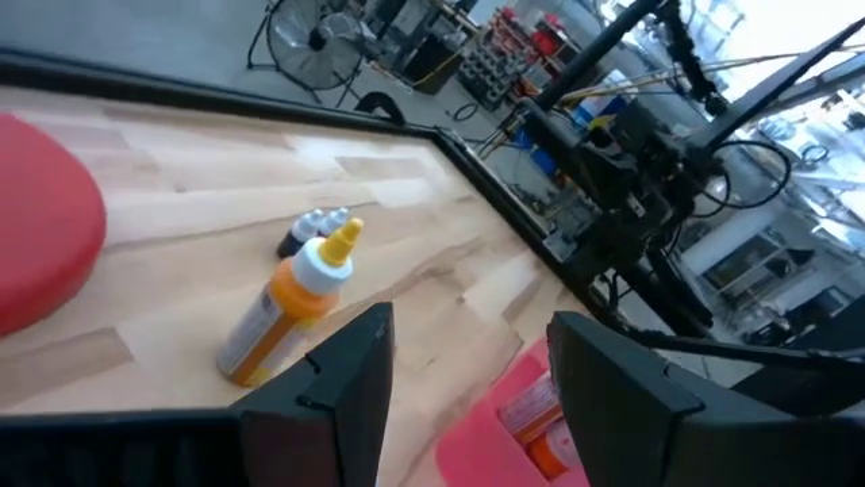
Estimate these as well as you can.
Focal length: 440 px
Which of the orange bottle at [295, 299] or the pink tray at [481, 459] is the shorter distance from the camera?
orange bottle
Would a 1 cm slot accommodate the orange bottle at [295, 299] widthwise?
no
